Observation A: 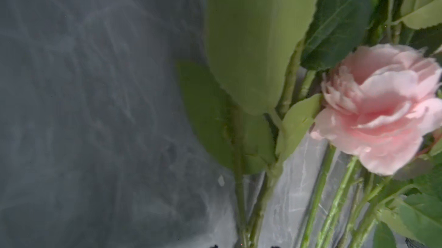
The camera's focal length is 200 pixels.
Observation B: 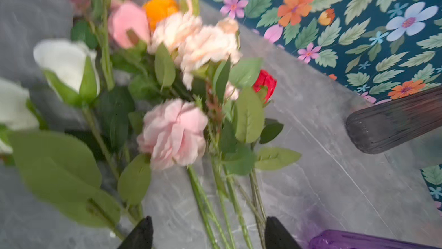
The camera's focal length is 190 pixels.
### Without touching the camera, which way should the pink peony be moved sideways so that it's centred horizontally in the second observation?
Right.

